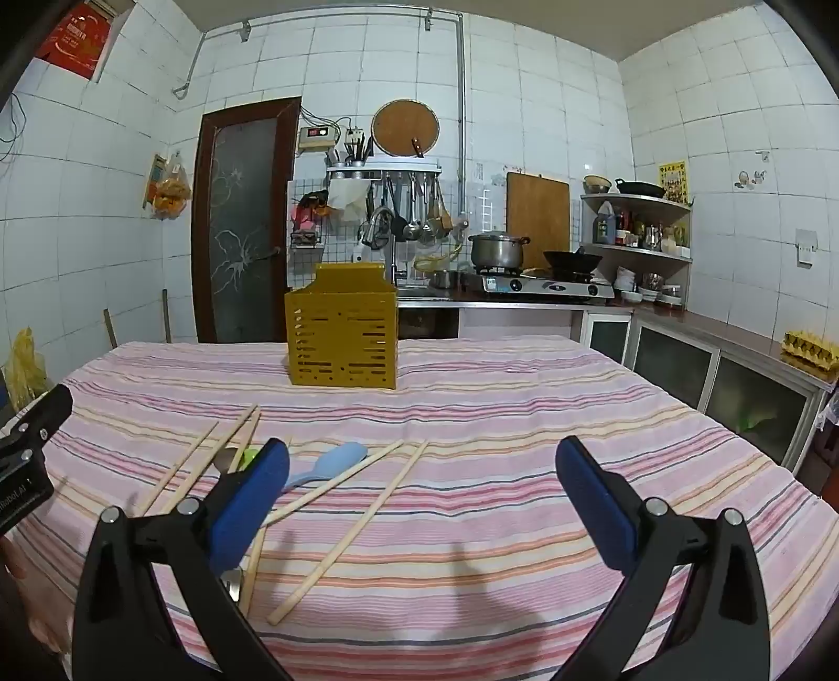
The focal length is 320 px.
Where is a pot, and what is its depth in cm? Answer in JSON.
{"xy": [493, 249], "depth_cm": 135.5}
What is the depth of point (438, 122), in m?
1.493
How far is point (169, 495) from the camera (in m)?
0.187
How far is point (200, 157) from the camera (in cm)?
135.7
